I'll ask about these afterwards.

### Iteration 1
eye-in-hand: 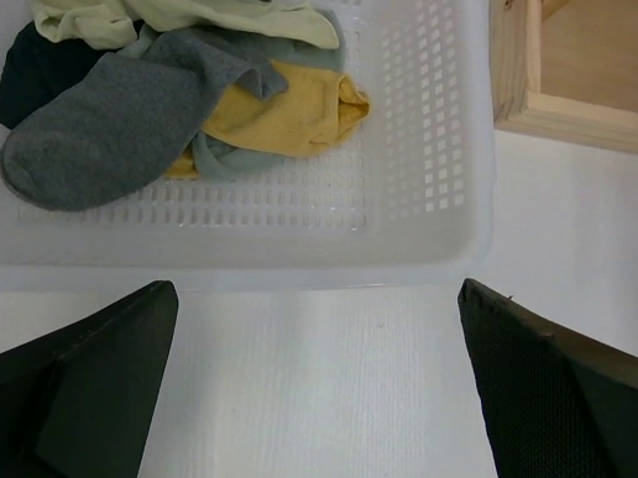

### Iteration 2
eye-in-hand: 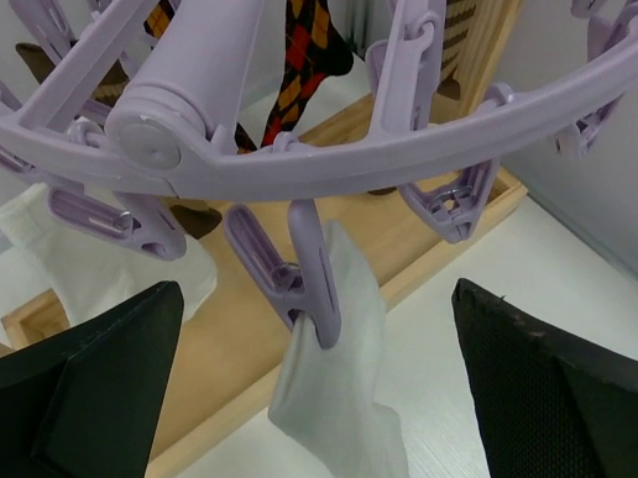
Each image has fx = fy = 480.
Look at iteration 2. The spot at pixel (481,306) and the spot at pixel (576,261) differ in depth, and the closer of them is the spot at pixel (481,306).
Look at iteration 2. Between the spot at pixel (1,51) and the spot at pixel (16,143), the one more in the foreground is the spot at pixel (16,143).
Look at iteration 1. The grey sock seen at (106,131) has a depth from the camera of 32.3 centimetres.
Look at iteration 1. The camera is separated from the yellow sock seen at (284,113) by 35.3 centimetres.
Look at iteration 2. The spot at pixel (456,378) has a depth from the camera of 52.7 centimetres.
